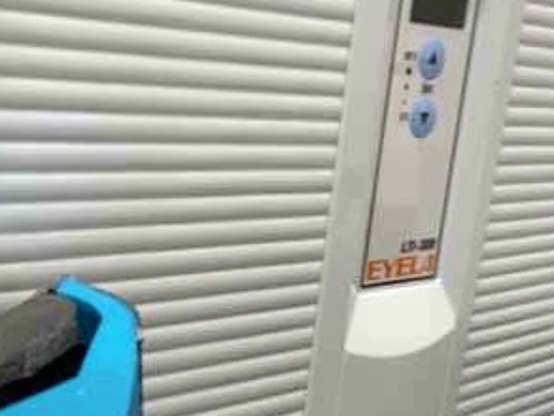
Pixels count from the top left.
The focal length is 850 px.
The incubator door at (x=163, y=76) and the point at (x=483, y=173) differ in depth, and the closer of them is the incubator door at (x=163, y=76).
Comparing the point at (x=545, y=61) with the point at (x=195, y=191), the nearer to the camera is the point at (x=195, y=191).
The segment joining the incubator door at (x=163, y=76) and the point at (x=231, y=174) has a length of 4 centimetres.
